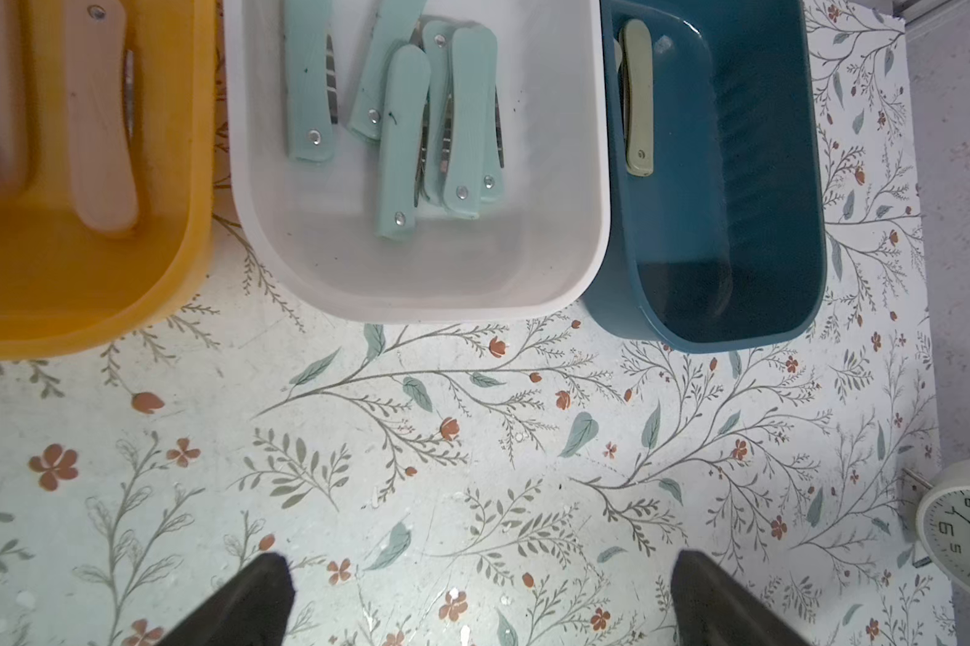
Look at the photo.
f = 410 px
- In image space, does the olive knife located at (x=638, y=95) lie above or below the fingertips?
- The olive knife located at (x=638, y=95) appears above the fingertips in the shot.
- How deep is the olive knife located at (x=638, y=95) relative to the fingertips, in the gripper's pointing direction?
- Estimated 25.9 cm.
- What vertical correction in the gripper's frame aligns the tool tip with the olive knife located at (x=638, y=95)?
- Move 10.1 cm up.
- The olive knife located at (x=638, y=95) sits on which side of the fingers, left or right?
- right
